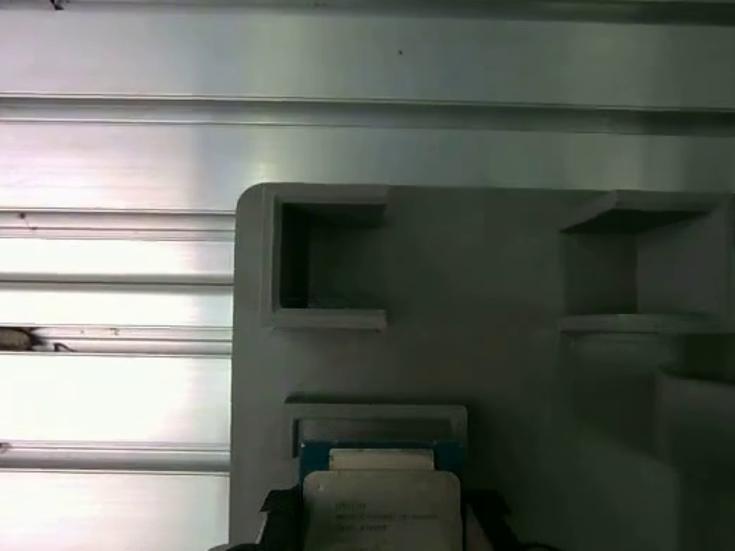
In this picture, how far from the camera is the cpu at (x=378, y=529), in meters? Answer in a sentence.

The cpu at (x=378, y=529) sits 0.143 meters from the camera.

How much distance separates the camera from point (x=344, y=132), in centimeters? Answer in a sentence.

Seen from the camera, point (x=344, y=132) lies at a depth of 19.3 centimeters.

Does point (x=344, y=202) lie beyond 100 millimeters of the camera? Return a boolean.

True

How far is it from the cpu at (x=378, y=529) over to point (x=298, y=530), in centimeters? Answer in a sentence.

A straight line from the cpu at (x=378, y=529) to point (x=298, y=530) would be 2.1 centimeters long.

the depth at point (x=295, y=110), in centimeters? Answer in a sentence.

In camera coordinates, point (x=295, y=110) has a depth of 19.4 centimeters.

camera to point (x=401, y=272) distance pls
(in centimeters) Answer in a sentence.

Seen from the camera, point (x=401, y=272) lies at a depth of 18.5 centimeters.

